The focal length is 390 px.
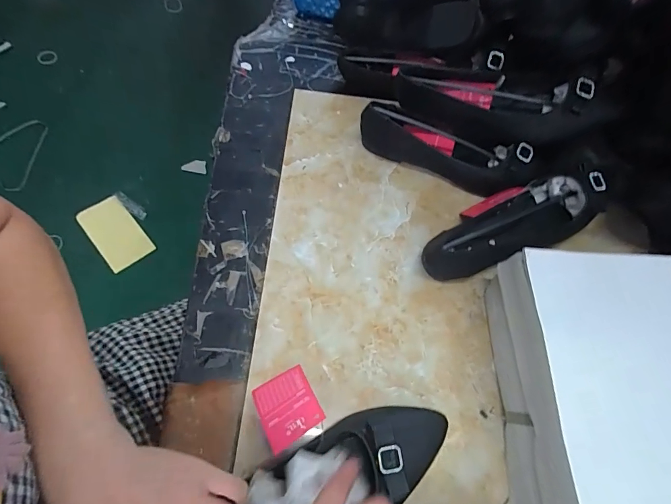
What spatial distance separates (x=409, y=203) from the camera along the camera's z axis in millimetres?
515

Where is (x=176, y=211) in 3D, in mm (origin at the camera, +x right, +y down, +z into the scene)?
(-556, -142, 1363)

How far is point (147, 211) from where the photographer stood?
4.418 feet

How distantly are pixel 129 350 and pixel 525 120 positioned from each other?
57.1 cm

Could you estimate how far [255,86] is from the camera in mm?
587

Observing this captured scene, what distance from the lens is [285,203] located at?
1.626ft

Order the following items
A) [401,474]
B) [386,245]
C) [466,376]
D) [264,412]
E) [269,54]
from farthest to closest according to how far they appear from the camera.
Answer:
[269,54], [386,245], [466,376], [264,412], [401,474]

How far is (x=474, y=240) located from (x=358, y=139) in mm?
235

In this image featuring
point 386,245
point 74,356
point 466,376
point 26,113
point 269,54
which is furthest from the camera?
point 26,113

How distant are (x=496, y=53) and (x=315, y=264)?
0.372 meters

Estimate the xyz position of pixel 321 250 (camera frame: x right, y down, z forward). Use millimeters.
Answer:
(-17, -1, 471)

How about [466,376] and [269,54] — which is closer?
[466,376]

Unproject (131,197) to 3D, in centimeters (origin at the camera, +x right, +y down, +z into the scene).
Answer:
(-69.6, -18.5, 133.0)

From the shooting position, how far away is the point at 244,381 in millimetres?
405

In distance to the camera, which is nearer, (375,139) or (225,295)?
(225,295)

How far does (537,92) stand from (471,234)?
23.1 cm

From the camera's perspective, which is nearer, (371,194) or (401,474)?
(401,474)

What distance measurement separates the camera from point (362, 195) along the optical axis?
0.514 metres

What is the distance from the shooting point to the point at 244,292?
1.475 ft

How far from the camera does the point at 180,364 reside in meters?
0.410

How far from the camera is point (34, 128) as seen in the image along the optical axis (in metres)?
1.357

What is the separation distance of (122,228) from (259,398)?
42.56 inches

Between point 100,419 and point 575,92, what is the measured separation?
1.859 feet
